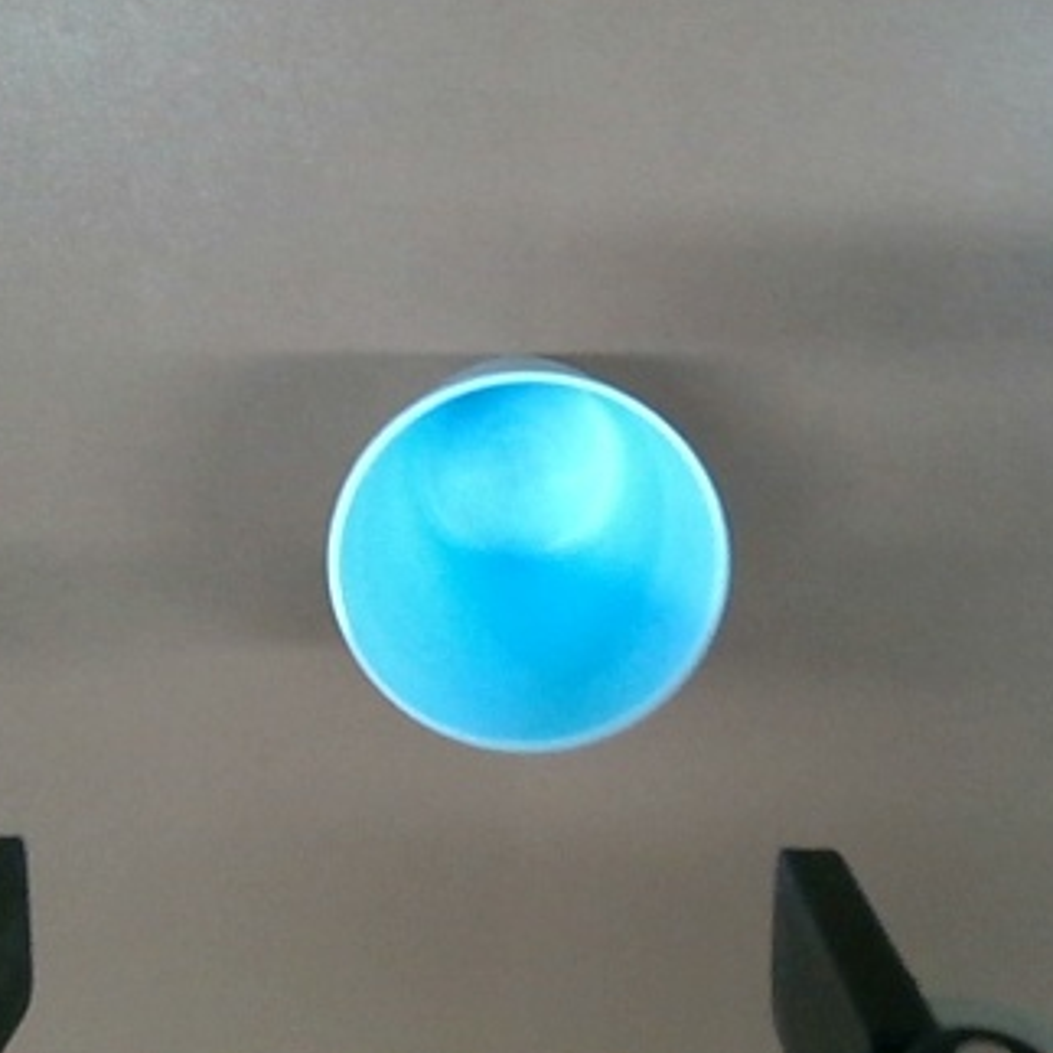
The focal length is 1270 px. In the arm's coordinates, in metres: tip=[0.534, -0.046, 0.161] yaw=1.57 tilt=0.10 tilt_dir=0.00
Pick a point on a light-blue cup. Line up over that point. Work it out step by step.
Light-blue cup: at (526, 536)
Where the gripper would land: (438, 600)
Gap right in the picture ≈ 0.022 m
Gap up in the picture ≈ 0.006 m
Picture right, in the arm's axes = (cos(yaw), sin(yaw)) = (cos(1.57), sin(1.57)) = (0.001, 1.000)
Picture up, in the arm's axes = (-sin(yaw), cos(yaw)) = (-1.000, 0.001)
Move = gap right × picture right + gap up × picture up = 0.022 × (0.001, 1.000) + 0.006 × (-1.000, 0.001) = (-0.006, 0.022) m
Target = tip + move = (0.534, -0.046) + (-0.006, 0.022) = (0.528, -0.024) m
Length of the move = √((-0.006)² + 0.022²) = 0.023 m
Lined up before the move (within 0.02 m)? 0.023 ≥ 0.02, so no
